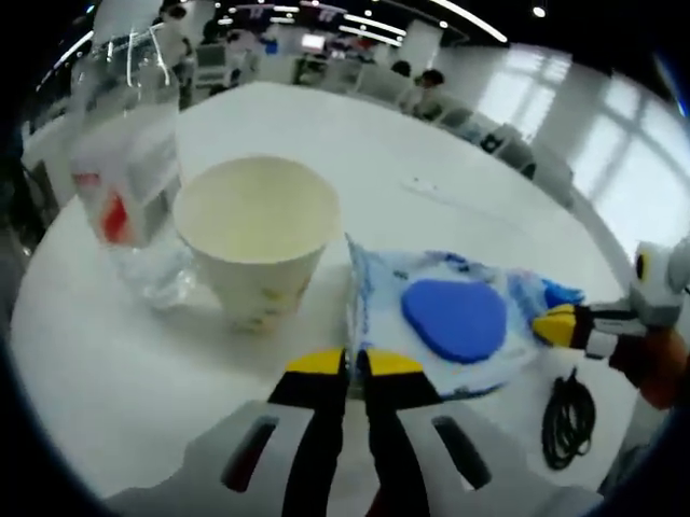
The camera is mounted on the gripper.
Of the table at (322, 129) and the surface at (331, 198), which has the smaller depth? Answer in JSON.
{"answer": "surface at (331, 198)"}
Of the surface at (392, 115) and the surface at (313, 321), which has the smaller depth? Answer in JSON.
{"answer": "surface at (313, 321)"}
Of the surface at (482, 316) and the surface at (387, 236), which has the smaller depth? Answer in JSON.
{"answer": "surface at (482, 316)"}
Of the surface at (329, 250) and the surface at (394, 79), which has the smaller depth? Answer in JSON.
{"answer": "surface at (329, 250)"}
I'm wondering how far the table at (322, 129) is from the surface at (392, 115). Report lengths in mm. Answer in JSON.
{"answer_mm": 410}
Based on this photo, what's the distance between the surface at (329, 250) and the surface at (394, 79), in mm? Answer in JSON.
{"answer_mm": 2170}
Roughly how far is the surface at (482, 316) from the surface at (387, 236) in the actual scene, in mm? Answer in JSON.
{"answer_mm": 117}
